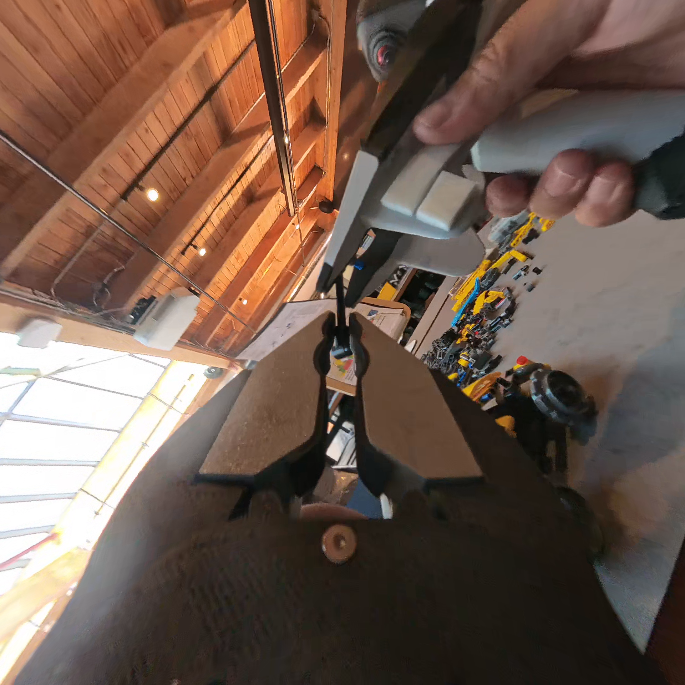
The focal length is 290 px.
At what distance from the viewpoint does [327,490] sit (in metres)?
0.440

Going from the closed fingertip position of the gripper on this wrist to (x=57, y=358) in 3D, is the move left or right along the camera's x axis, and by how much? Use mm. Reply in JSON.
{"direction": "left", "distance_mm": 4826}

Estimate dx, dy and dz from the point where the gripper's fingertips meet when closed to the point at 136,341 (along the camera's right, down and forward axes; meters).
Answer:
(-2.376, 0.005, 3.168)

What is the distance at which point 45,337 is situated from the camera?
87.79 inches

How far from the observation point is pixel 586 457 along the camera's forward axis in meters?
0.175

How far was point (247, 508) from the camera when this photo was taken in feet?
0.198

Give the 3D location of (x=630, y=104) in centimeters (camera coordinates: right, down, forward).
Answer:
(10.5, -8.6, 10.4)

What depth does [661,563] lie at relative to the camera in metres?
0.120

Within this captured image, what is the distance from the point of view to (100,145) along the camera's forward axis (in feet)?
7.248

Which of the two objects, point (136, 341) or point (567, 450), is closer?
point (567, 450)

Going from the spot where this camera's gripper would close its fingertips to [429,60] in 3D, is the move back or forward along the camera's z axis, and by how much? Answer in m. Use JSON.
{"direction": "back", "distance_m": 0.042}

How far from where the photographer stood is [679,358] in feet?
0.522

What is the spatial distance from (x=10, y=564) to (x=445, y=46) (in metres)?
8.185

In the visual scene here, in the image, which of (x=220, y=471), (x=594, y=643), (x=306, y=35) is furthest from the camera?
(x=306, y=35)

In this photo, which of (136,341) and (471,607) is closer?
(471,607)

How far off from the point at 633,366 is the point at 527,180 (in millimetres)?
140

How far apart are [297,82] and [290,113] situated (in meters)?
0.678

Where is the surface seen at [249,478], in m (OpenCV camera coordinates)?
(-0.021, 0.030, 0.064)

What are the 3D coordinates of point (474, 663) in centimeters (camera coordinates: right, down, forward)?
(1.8, 4.3, 3.8)

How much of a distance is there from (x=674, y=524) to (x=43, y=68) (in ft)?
10.913

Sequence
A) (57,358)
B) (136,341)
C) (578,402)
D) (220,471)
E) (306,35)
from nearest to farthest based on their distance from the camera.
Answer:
(220,471), (578,402), (136,341), (306,35), (57,358)

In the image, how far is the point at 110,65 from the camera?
2.205 m

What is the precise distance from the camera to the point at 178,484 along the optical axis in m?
0.063

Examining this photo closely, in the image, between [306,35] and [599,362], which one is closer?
[599,362]

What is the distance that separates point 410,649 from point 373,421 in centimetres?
4.3

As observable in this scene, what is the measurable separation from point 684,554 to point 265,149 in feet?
17.891

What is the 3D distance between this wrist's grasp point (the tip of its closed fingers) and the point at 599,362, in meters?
0.194
